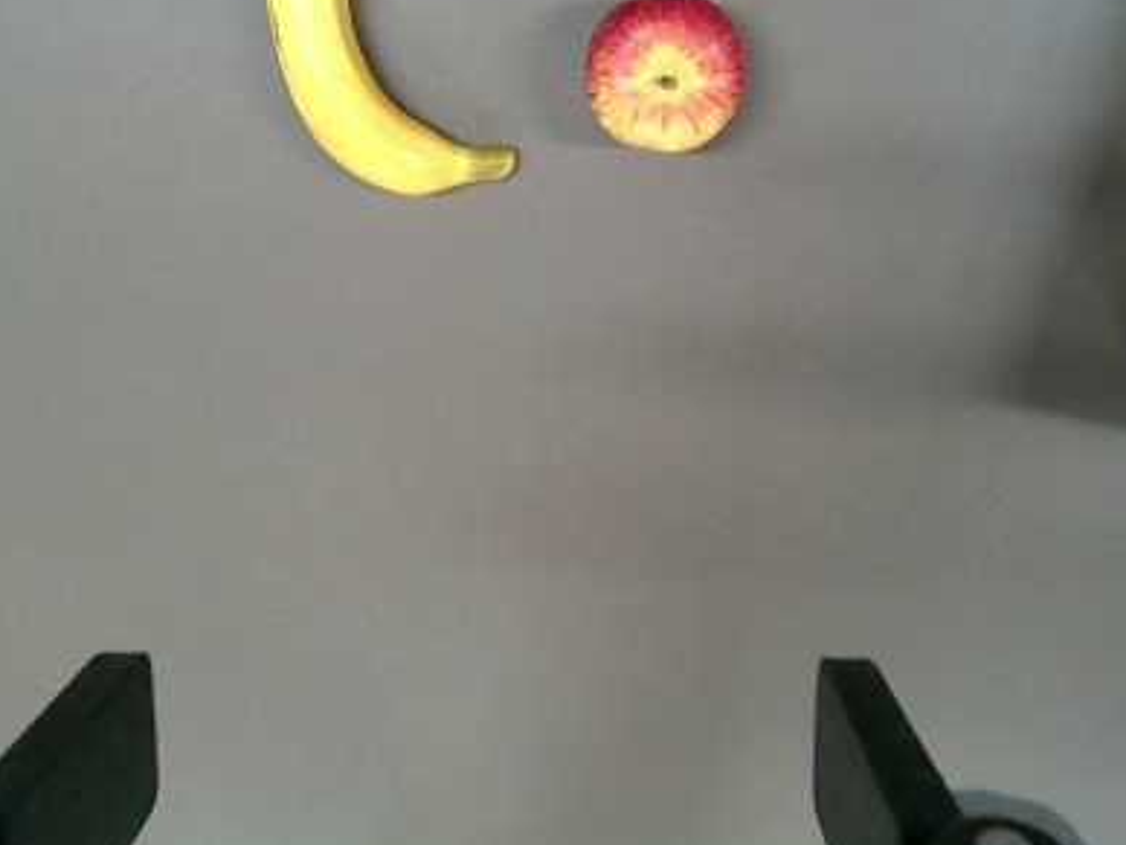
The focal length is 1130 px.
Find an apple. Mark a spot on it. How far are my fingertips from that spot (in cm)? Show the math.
Where the fingertips would meet: at (484, 716), depth ≈ 16.4 cm
Apple: at (666, 62), depth ≈ 50.4 cm
Ahead = object depth − fingertip depth = 50.4 − 16.4 = 34.0 cm
Right of the fingertips ≈ 6.0 cm
Down from the fingertips ≈ -16.5 cm
Distance = √(ahead² + right² + down²) = √(34.0² + 6.0² + (-16.5)²) = 38.3 cm
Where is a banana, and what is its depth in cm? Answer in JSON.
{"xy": [355, 120], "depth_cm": 54.0}
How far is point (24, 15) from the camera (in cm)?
57.2
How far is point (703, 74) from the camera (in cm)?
50.4
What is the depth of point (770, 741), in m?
0.656
